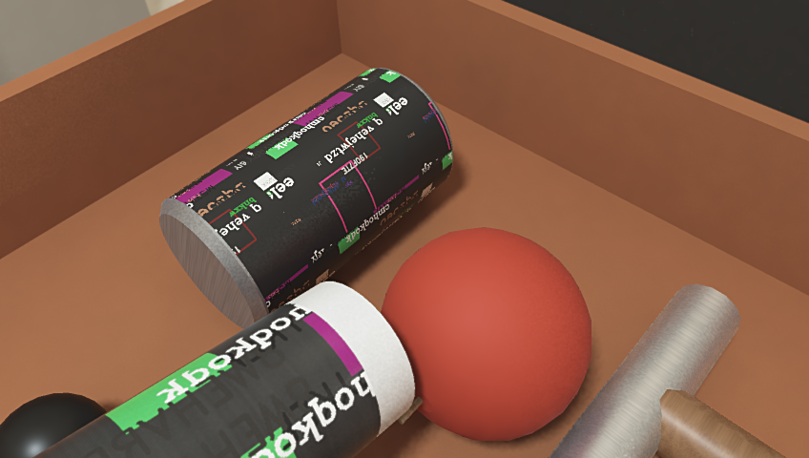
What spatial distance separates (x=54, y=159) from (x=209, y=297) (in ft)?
0.345

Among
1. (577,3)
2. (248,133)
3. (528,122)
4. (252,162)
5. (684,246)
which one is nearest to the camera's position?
(252,162)

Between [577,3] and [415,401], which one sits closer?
[415,401]

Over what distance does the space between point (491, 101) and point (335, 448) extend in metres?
0.226

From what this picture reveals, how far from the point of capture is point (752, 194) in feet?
0.883

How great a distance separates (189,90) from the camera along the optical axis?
335 mm

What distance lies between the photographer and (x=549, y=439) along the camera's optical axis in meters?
0.237

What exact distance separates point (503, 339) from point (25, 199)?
23.9 centimetres

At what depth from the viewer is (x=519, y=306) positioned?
0.191m

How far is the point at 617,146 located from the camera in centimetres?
30.3

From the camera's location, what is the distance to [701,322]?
240 millimetres

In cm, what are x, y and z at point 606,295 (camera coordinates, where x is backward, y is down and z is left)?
(-28.1, 3.0, -9.1)

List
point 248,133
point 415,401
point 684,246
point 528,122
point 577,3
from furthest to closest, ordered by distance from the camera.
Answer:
1. point 577,3
2. point 248,133
3. point 528,122
4. point 684,246
5. point 415,401

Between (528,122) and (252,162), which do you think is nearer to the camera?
(252,162)

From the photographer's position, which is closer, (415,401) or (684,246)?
(415,401)

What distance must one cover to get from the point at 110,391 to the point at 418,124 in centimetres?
16.9

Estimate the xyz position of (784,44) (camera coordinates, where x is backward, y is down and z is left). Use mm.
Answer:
(-476, -141, -290)

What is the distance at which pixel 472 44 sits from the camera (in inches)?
12.94

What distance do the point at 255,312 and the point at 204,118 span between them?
15.9 centimetres

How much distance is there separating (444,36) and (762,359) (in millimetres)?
219

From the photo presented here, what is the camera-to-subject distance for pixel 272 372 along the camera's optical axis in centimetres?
16.7

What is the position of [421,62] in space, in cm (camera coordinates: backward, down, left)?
(-36.5, -9.7, -1.0)

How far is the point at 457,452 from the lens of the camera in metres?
0.235
